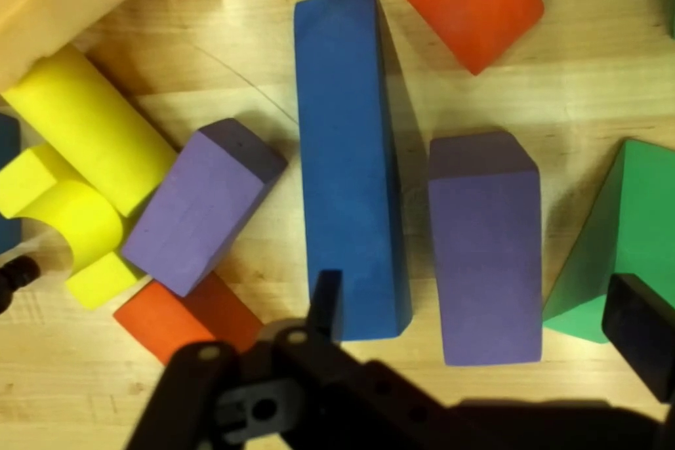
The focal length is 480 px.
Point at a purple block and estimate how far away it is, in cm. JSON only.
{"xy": [484, 192], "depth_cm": 15.8}
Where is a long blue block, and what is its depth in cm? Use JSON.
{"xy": [350, 171], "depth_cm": 20.0}
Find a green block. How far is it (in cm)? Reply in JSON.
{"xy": [639, 238], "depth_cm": 19.7}
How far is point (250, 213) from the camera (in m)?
0.23
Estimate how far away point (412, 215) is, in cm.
24.6
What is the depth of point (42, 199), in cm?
22.5
